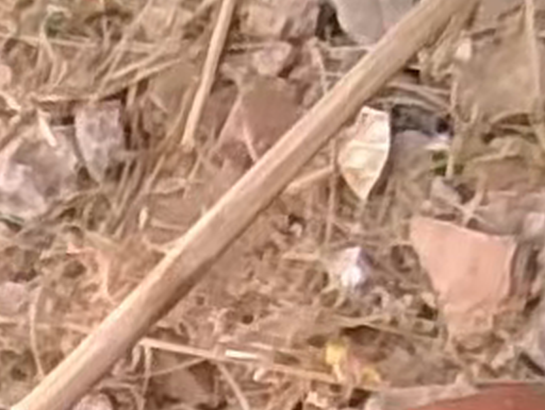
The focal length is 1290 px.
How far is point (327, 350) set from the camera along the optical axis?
2.829 ft

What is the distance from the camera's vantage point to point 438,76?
3.286 ft

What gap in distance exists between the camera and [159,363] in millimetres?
857

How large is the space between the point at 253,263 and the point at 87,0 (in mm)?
310

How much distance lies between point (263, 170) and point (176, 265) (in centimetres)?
4.9

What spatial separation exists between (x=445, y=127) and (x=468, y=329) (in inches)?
7.27

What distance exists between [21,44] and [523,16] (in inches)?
15.91

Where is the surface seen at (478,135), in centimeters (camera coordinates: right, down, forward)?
(15.3, -5.2, 97.1)

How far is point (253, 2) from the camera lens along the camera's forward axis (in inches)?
41.78

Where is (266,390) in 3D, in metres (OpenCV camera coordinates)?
(-0.004, 0.121, 0.848)

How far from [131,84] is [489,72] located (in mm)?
279

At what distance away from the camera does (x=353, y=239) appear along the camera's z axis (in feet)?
2.984

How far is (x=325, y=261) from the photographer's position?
90.6 centimetres

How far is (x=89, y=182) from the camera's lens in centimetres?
96.0

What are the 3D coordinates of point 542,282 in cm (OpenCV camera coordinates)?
(18.0, 5.2, 87.2)

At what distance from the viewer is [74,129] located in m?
0.989

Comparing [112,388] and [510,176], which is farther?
[510,176]

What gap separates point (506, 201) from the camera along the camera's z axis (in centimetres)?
91.1

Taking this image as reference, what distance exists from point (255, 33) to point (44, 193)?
8.70 inches
